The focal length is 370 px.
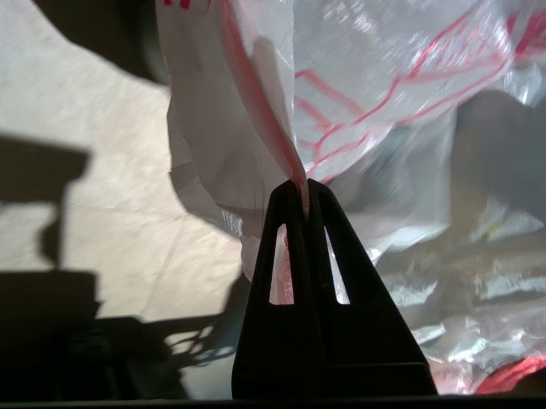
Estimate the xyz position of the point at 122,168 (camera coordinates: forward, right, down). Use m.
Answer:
(0.483, -0.199, -0.047)

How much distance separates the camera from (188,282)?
2.248ft

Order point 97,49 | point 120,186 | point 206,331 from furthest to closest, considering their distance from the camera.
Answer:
point 206,331
point 120,186
point 97,49

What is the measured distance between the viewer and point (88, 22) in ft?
1.206

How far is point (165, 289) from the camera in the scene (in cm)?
66.6

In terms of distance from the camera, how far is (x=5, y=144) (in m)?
0.392

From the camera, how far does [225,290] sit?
0.755 meters

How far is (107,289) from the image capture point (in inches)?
23.31

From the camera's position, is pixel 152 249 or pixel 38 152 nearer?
pixel 38 152

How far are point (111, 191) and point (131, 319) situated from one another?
28.4 cm

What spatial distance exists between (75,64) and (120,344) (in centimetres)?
51.4

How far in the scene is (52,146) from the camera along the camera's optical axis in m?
0.420

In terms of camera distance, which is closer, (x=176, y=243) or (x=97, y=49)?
(x=97, y=49)

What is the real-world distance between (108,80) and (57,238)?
0.229 metres

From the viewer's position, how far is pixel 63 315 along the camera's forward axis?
0.574m

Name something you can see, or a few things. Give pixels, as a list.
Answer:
- bag [387,85]

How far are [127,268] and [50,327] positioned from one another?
14.9 centimetres

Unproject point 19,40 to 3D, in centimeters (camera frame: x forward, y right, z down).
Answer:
(34.6, -24.2, -15.7)
